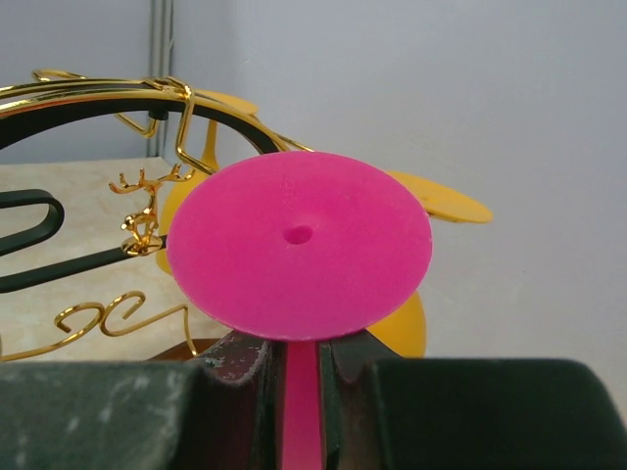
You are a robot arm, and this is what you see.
need distance pixel (x=550, y=18) to pixel (x=275, y=451)
Report lengths in centimeters. Digits only.
42.0
For this image, determine the depth of pixel (x=194, y=324). Report lengths in centimeters. Digits only.
44.7
How far does pixel (x=275, y=451) lie from the point of view of this shot? Report lengths in centimeters. Digits only.
6.6
Estimate the distance between the camera and pixel (x=144, y=43). Report lengths in centimeters. Digits only.
77.9
What's the straight distance from pixel (x=606, y=235) over to pixel (x=144, y=43)? Report lengths in centimeters. Digits only.
84.9
How far into the scene is pixel (x=367, y=352), counting from the camera? Report lengths in centimeters. Digits only.
8.2
